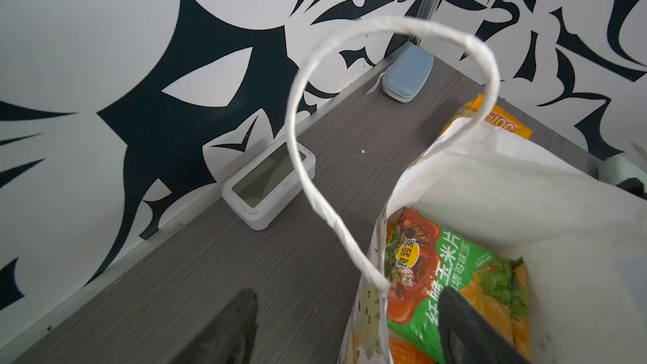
| fingertips to the white digital clock along approach axis | 234 millimeters |
| L/R offset to the white digital clock | left 114 millimeters |
